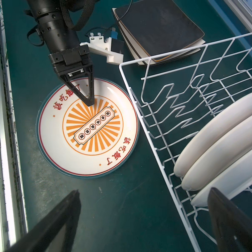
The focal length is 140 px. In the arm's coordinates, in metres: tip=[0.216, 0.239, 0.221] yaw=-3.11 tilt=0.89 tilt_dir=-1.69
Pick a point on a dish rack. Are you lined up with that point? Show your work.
Dish rack: at (178, 104)
Where the gripper would land if it went straight down: (121, 185)
Error right in the image ≈ 0.135 m
Error up in the image ≈ 0.173 m
Image right, in the arm's axes = (cos(yaw), sin(yaw)) = (cos(-3.11), sin(-3.11)) = (-1.000, -0.032)
Image up, in the arm's axes = (-sin(yaw), cos(yaw)) = (0.032, -1.000)
Move = error right × image right + error up × image up = 0.135 × (-1.000, -0.032) + 0.173 × (0.032, -1.000) = (-0.129, -0.177) m
Target = tip + move = (0.216, 0.239) + (-0.129, -0.177) = (0.087, 0.062) m
Distance to move = √((-0.129)² + (-0.177)²) = 0.219 m
Lined up (within 0.02 m)? 0.219 ≥ 0.02, so no
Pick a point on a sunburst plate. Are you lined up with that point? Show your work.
Sunburst plate: at (89, 135)
Where the gripper would land if it went straight down: (121, 185)
Error right in the image ≈ -0.074 m
Error up in the image ≈ 0.092 m
Image right, in the arm's axes = (cos(yaw), sin(yaw)) = (cos(-3.11), sin(-3.11)) = (-1.000, -0.032)
Image up, in the arm's axes = (-sin(yaw), cos(yaw)) = (0.032, -1.000)
Move = error right × image right + error up × image up = -0.074 × (-1.000, -0.032) + 0.092 × (0.032, -1.000) = (0.077, -0.090) m
Target = tip + move = (0.216, 0.239) + (0.077, -0.090) = (0.293, 0.149) m
Distance to move = √(0.077² + (-0.090)²) = 0.118 m
Lined up (within 0.02 m)? 0.118 ≥ 0.02, so no
